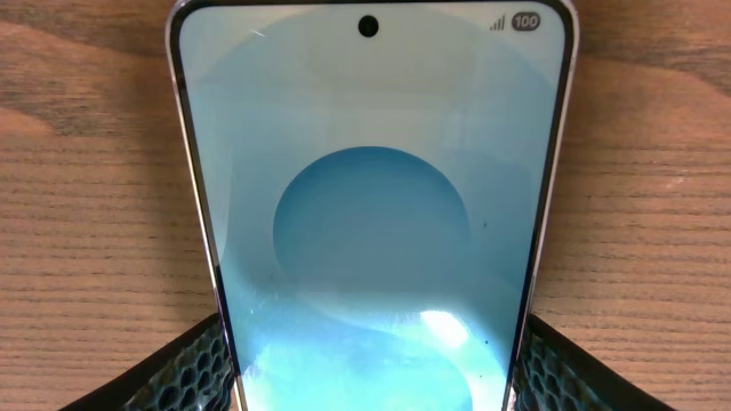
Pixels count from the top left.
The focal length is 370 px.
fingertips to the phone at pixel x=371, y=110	59 millimetres
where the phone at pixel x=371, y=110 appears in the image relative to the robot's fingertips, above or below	above
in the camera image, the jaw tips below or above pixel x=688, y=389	above
